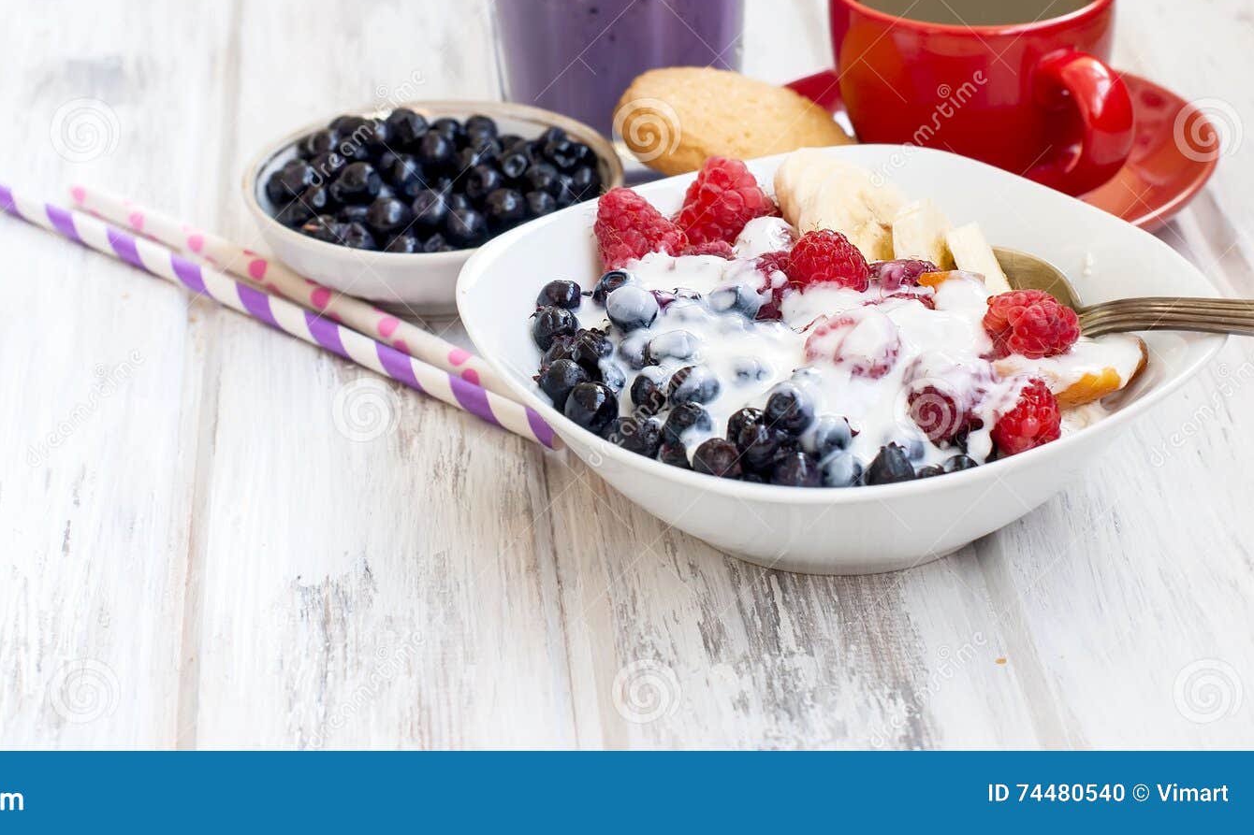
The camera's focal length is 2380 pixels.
- is the purple striped straw at (280,313) closer than 260 mm to the camera
- No
- Next, the distance between the red saucer at (1150,159) and the purple striped straw at (280,313). Give it in mm.
- Roughly 246 mm in a straight line.
- How far into the scene is the red saucer, counting from the camera, in mm?
- Somewhere near 665 mm.
- Along the viewing direction, how far away is the red coffee cup, in mm?
- The camera is 638 mm from the red coffee cup.
- From where this photo was taken, how far away is the white ceramic bowl at (852,511), in mm?
- Roughly 498 mm from the viewpoint.
- Let me know whether the spot at (37,510) is farther from the camera than 330 mm.
- Yes
- depth from camera for the spot at (277,511)
Give it in mm.
- Depth: 577 mm.
- For the log: distance between the spot at (842,670) and the white ceramic bowl at (852,511), in mm?
- 44 mm or so.
